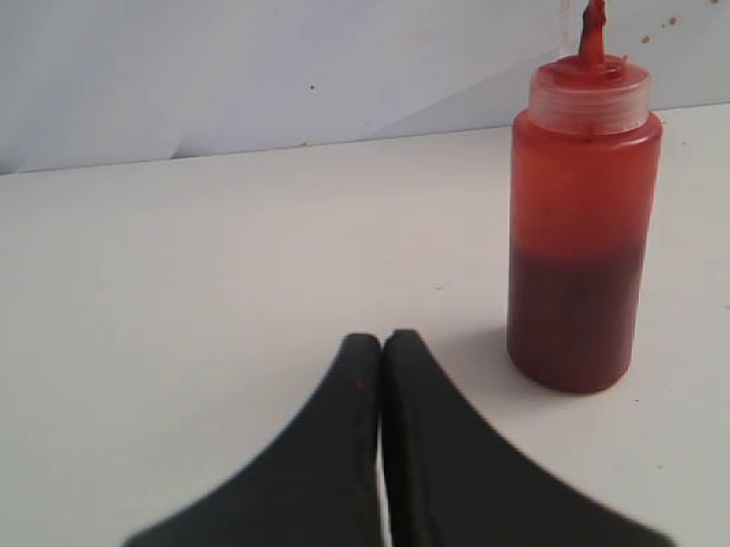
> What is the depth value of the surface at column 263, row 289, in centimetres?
48.3 centimetres.
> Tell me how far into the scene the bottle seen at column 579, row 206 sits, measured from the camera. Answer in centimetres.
31.2 centimetres.
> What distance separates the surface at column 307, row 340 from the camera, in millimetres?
432 millimetres.
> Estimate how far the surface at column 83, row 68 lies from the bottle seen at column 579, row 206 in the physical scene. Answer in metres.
0.504 metres.
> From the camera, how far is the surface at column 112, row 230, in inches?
22.6 inches.
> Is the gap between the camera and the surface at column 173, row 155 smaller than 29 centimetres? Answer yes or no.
No.
